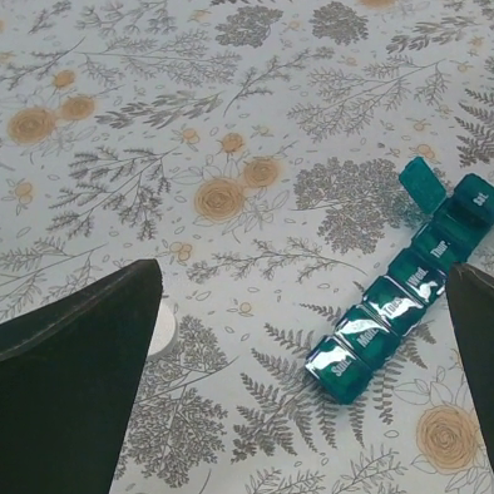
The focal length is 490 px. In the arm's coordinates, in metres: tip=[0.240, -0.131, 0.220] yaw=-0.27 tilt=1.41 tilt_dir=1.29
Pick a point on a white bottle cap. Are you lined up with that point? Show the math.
White bottle cap: at (166, 326)
Going straight down, the gripper lands at: (286, 397)
Gap right in the image ≈ -0.083 m
Gap up in the image ≈ 0.042 m
Image right, in the arm's axes = (cos(yaw), sin(yaw)) = (cos(-0.27), sin(-0.27)) = (0.964, -0.267)
Image up, in the arm's axes = (-sin(yaw), cos(yaw)) = (0.267, 0.964)
Move = gap right × image right + gap up × image up = -0.083 × (0.964, -0.267) + 0.042 × (0.267, 0.964) = (-0.069, 0.063) m
Goal = tip + move = (0.240, -0.131) + (-0.069, 0.063) = (0.171, -0.068) m
Length of the move = √((-0.069)² + 0.063²) = 0.093 m
Lined up (within 0.02 m)? 0.093 ≥ 0.02, so no
